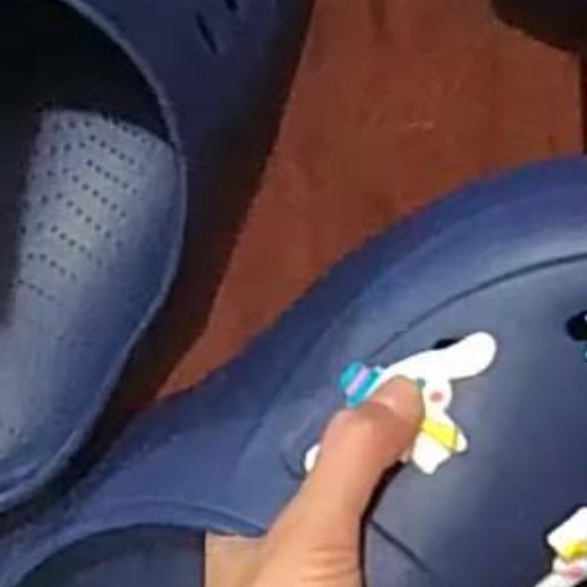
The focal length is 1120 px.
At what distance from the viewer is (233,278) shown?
1.400 ft

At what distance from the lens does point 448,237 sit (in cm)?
35.5

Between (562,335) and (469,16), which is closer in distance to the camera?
(562,335)

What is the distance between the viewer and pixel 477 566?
33.9 centimetres

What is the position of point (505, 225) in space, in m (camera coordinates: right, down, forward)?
(0.066, -0.021, 0.347)

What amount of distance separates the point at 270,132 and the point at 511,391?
0.488 feet

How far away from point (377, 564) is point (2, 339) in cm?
15.3

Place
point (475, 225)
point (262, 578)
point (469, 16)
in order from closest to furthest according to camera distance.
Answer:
1. point (262, 578)
2. point (475, 225)
3. point (469, 16)

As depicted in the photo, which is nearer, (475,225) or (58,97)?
(475,225)

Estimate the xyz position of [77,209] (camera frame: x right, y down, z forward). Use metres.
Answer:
(-0.076, -0.030, 0.406)

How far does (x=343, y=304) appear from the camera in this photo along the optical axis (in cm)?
36.6

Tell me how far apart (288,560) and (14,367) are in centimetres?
13.8

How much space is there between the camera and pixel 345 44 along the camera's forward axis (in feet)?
1.43

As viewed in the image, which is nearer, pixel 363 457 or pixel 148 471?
pixel 363 457

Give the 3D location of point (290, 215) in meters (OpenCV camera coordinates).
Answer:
(-0.001, -0.030, 0.429)

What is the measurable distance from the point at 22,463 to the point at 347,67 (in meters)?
0.19

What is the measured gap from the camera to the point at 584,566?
0.34 m

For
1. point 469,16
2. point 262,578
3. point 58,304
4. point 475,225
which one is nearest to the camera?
point 262,578

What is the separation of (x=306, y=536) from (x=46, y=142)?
180 mm

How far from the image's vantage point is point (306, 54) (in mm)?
434

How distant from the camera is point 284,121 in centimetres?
42.9

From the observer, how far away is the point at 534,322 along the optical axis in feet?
1.09
